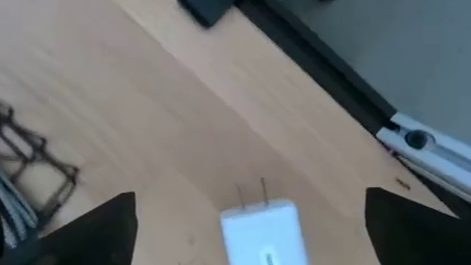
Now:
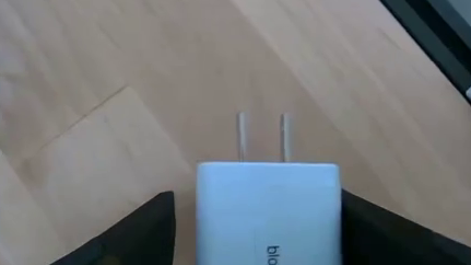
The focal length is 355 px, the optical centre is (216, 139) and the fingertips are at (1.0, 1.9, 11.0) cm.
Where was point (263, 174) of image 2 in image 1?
[257, 220]
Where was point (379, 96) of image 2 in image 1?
[318, 144]
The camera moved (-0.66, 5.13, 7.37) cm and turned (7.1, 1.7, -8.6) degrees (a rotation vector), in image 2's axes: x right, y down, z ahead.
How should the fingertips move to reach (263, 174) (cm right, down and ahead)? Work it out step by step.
In image 1: (257, 220)
Lens distortion: small
Corrected for the turn = (257, 220) rotated by (-7.1, -1.7, 8.6) degrees = (231, 272)
Parallax in y = 272 − 174 = 98 px
Pixels from centre = 272 − 139 = 133 px
Depth = (focal length × move down − pixels from centre × move ahead) / parallax = (355 × 5.13 − 133 × 7.37) / 98 = (1821.15 − 980.21) / 98 = 840.94 / 98 = 8.6 cm
Right of the camera = (x − centre x) × depth / focal length = (263 − 216) × 8.6 / 355 = 1.1 cm
Down from the camera = (y − centre y) × depth / focal length = (174 − 139) × 8.6 / 355 = 0.8 cm
From the fingertips = (right, down, depth) − fingertips = (1.1, 0.8, 8.6) − (1.0, 1.9, 11.0) = (0.1, -1.1, -2.4) cm
Between the fingers? no
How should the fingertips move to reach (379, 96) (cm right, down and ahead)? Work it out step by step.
In image 1: (318, 144)
Lens distortion: small
Corrected for the turn = (318, 144) rotated by (-7.1, -1.7, 8.6) degrees = (303, 202)
Parallax in y = 202 − 96 = 106 px
Pixels from centre = 202 − 139 = 63 px
Depth = (focal length × move down − pixels from centre × move ahead) / parallax = (355 × 5.13 − 63 × 7.37) / 106 = (1821.15 − 464.31) / 106 = 1356.84 / 106 = 12.8 cm
Right of the camera = (x − centre x) × depth / focal length = (379 − 216) × 12.8 / 355 = 5.9 cm
Down from the camera = (y − centre y) × depth / focal length = (96 − 139) × 12.8 / 355 = -1.6 cm
From the fingertips = (right, down, depth) − fingertips = (5.9, -1.6, 12.8) − (1.0, 1.9, 11.0) = (4.9, -3.5, 1.8) cm
Between the fingers? no
